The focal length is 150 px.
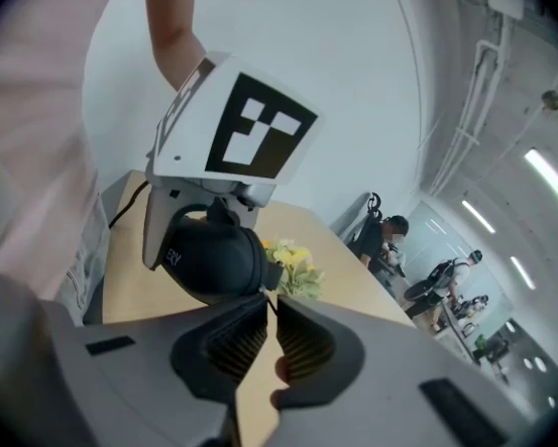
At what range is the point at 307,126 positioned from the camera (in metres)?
0.098

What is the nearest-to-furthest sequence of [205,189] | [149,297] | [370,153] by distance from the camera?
[205,189] → [149,297] → [370,153]

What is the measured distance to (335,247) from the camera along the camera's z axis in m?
0.758

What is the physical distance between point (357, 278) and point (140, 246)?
751 millimetres

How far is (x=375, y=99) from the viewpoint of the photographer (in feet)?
2.162

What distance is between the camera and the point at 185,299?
211mm

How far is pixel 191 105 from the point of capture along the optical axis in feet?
0.191

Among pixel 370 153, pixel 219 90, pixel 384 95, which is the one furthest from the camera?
pixel 370 153

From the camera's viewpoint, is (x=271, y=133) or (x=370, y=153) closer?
(x=271, y=133)

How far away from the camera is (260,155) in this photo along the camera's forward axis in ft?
0.334

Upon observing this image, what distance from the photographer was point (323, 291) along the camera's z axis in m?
0.428

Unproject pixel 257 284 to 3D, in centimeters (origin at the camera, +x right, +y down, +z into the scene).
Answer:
(-1.8, 5.2, 12.6)

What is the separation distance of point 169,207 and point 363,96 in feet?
3.279

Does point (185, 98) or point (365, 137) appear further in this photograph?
point (365, 137)

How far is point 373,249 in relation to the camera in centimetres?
134.7

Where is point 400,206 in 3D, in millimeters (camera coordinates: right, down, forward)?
(2986, -401, 3193)

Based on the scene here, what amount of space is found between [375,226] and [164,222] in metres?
1.711

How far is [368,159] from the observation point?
3.494 ft

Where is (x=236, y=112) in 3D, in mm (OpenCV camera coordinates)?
(-23, -62, 72)

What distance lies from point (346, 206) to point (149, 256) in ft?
4.983

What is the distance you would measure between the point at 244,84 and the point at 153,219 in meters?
0.130

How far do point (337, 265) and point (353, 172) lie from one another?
797mm

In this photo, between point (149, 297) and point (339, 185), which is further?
point (339, 185)
